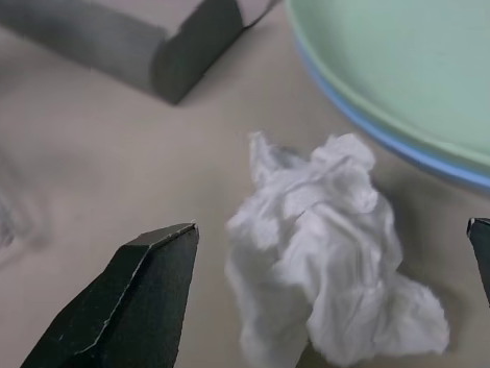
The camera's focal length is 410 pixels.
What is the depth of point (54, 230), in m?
0.156
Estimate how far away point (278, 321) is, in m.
0.102
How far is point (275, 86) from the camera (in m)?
0.177
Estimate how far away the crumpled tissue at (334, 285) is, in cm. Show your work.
Physical size ≈ 5.7 cm
Edges: (311, 152), (349, 366)
Size in the image = √((349 − 311)² + (366 − 152)²) = 217 px
Depth = focal length × physical size / size in the image = 410 × 5.7 / 217 = 10.8 cm
